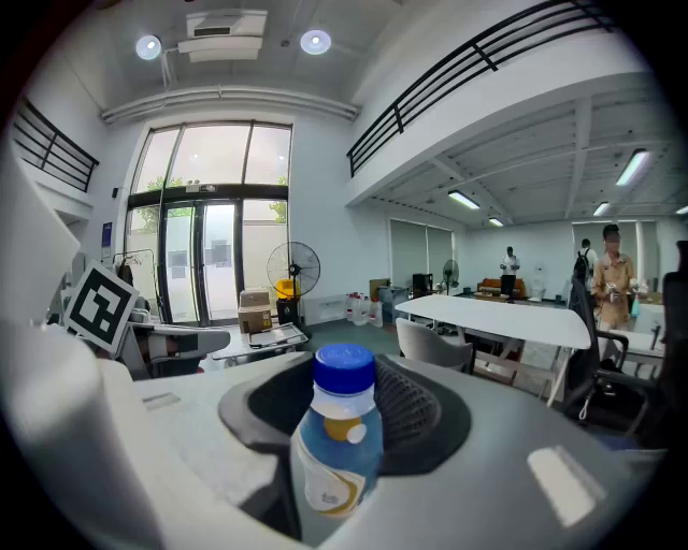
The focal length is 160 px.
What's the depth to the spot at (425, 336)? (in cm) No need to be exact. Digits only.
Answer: 72
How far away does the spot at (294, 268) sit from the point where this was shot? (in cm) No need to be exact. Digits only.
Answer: 234
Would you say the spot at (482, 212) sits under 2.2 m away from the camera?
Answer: No
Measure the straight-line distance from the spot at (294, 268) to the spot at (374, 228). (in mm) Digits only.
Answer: 2274
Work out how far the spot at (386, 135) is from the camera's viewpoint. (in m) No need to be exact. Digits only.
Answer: 2.25
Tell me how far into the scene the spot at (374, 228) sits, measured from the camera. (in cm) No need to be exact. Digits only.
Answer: 376
